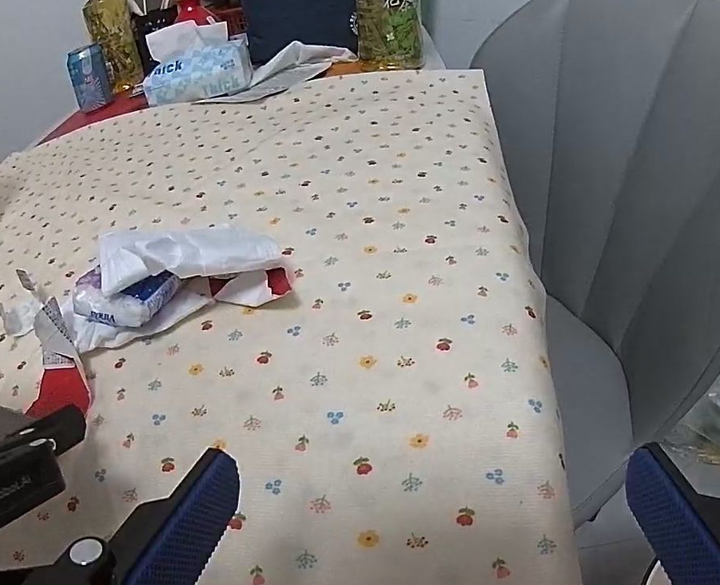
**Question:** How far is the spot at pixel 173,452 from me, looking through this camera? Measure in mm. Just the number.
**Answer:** 208

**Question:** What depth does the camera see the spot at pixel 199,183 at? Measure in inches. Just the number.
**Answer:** 16.0

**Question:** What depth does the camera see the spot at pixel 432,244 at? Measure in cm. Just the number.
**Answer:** 29.7

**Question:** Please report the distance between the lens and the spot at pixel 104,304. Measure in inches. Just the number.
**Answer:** 9.8

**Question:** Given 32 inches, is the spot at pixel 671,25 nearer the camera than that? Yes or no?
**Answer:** yes

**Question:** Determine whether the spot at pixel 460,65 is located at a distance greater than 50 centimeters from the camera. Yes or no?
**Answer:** yes

